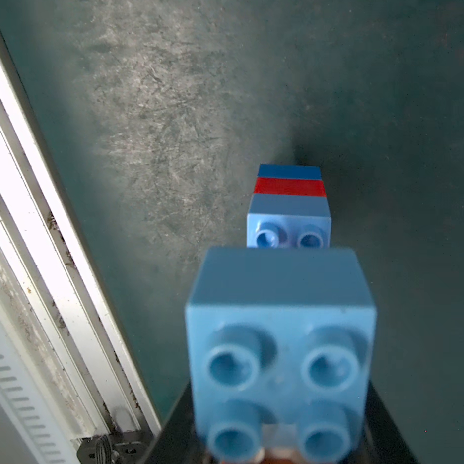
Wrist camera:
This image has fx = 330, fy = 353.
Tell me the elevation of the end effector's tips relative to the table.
13.8 centimetres.
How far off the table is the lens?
21.1 centimetres.
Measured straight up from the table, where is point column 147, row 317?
0.0 centimetres.
